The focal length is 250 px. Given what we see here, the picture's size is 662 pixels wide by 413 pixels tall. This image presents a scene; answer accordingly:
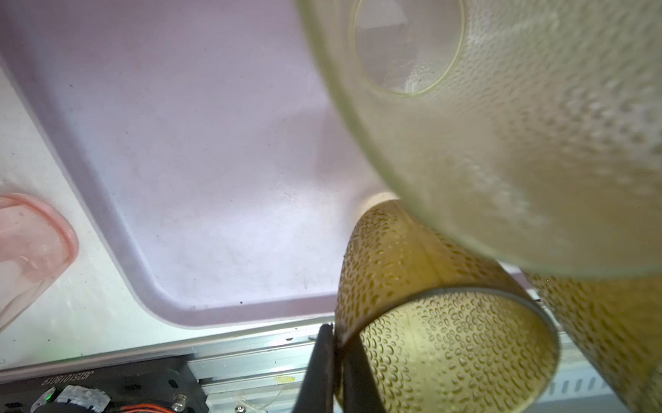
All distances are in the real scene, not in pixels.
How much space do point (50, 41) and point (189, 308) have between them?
0.160 m

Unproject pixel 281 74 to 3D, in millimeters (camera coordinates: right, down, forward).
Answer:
(-24, -61, 123)

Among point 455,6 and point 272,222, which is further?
point 272,222

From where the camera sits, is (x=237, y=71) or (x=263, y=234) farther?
(x=263, y=234)

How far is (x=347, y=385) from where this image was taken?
0.068m

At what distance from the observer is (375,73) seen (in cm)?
12.3

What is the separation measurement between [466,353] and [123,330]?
23.9 centimetres

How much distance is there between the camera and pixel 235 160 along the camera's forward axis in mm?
141

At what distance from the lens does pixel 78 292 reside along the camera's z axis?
18.5cm

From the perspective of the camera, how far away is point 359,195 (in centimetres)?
15.0

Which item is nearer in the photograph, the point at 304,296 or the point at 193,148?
the point at 193,148

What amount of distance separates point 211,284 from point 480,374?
0.533ft

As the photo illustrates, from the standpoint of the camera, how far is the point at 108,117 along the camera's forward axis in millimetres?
132

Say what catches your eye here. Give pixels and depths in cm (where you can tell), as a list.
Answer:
- frosted pale-green glass (521,131)
- table (70,307): 19.1 cm
- olive-brown glass (442,347)
- pink glass (14,240)
- tray (206,131): 13.5 cm

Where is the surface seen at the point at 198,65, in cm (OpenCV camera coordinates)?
(-6.5, -6.5, 12.2)

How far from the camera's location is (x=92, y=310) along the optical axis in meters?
0.193

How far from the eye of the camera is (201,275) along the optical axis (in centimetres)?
17.5

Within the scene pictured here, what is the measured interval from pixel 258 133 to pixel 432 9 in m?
0.100
